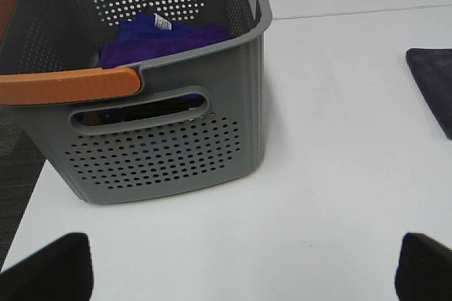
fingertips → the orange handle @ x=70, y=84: 0.232m
